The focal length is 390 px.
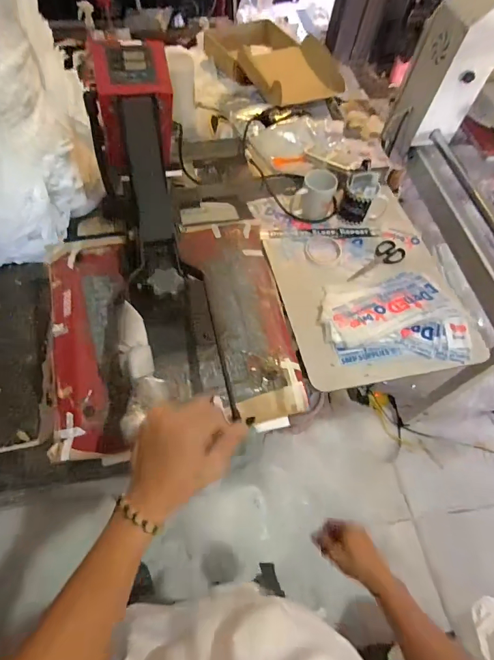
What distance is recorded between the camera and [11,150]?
686 mm

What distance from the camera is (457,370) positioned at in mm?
1148

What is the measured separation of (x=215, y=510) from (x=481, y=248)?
1.121 m

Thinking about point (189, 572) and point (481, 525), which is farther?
point (481, 525)

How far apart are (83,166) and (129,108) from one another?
29.2cm

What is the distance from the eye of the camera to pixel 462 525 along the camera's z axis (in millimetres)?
1357

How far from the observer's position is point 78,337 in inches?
23.91

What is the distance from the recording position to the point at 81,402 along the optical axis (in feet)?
1.846

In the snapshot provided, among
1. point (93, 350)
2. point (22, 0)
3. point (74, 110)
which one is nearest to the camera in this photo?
point (93, 350)

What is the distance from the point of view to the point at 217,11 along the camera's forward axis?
228.0 cm

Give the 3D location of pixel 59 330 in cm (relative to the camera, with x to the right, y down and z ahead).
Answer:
(-31.1, 0.1, 61.6)

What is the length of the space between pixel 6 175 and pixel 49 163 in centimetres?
8.7

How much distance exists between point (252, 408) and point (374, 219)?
656mm

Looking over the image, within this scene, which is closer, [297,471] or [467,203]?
[467,203]

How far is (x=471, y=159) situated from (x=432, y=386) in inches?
30.02

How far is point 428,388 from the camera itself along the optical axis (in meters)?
1.261

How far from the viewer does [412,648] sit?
0.487 m

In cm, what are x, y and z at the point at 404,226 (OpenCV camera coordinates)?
(39.1, -25.9, 99.8)

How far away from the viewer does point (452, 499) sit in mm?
1393

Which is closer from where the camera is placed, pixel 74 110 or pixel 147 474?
pixel 147 474

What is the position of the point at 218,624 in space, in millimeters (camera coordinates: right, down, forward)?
(-30, 295, 388)

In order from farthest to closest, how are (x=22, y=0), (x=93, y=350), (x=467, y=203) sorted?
(x=467, y=203), (x=22, y=0), (x=93, y=350)

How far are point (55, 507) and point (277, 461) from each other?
2.550 ft
